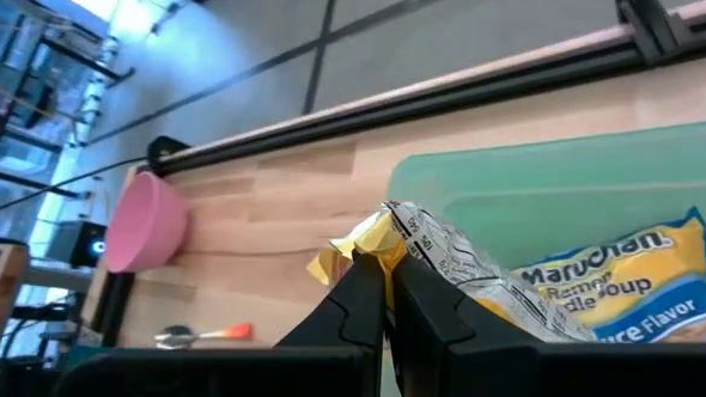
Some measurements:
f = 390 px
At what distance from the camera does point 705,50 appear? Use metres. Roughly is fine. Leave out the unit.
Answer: 0.24
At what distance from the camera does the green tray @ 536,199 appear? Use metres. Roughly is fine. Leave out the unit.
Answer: 0.28
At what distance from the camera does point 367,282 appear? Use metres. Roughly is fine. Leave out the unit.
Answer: 0.08
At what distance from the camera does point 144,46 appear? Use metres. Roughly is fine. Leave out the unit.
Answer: 3.99
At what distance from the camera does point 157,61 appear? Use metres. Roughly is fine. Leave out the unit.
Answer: 3.58
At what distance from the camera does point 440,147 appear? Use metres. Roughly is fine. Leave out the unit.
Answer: 0.35
